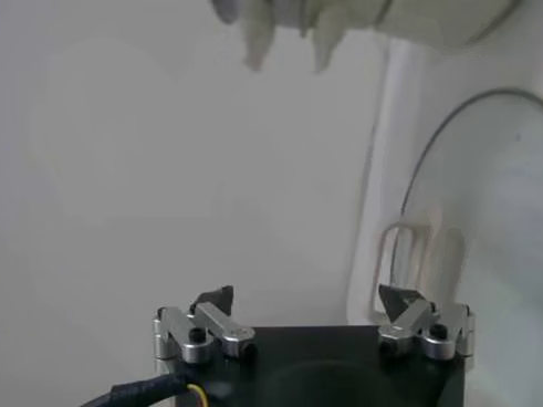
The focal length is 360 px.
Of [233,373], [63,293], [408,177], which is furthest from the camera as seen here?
[63,293]

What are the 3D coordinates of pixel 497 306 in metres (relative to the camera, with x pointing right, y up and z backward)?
(0.148, -0.068, -0.230)

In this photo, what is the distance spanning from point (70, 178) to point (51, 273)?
0.192m

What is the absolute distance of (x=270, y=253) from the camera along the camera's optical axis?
0.684m

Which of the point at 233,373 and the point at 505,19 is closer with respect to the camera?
the point at 233,373

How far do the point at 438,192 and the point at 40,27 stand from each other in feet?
2.188

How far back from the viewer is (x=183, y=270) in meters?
0.701

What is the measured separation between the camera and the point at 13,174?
0.667 m

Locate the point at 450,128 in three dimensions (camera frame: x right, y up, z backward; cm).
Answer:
(16.4, 6.8, -32.5)

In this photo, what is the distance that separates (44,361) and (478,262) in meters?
0.829

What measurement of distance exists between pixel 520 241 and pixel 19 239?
787 millimetres

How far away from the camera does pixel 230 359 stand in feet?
0.498

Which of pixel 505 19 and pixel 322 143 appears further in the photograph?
pixel 322 143

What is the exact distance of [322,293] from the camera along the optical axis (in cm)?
69.2

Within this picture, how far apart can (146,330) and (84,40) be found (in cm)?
53.9

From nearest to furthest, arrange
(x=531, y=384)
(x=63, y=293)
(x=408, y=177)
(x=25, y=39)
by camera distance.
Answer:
1. (x=531, y=384)
2. (x=408, y=177)
3. (x=25, y=39)
4. (x=63, y=293)

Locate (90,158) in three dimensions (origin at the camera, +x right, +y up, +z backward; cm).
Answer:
(-32.5, 8.0, -66.5)

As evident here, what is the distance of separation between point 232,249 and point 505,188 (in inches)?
20.27

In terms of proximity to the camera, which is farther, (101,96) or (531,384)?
(101,96)

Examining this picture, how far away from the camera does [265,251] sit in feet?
2.243

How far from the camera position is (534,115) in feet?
0.710

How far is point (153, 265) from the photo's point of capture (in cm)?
70.1

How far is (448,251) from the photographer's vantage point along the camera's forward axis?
0.305m
